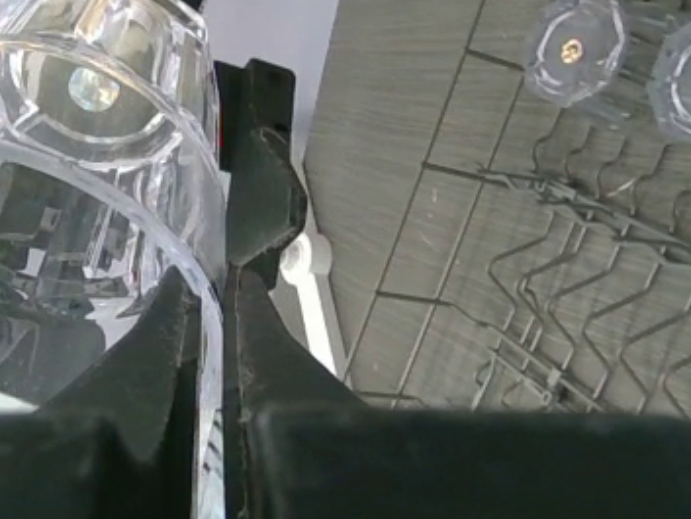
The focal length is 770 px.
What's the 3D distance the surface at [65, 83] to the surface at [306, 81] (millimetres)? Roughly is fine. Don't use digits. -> eight hundred sixteen millimetres
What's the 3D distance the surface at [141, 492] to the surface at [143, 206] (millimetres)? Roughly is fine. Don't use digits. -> eighty-six millimetres
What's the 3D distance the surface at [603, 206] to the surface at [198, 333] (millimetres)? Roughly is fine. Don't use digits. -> four hundred sixty-eight millimetres
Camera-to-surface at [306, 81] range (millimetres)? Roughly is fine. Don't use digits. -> nine hundred thirty millimetres
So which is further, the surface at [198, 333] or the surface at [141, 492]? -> the surface at [198, 333]
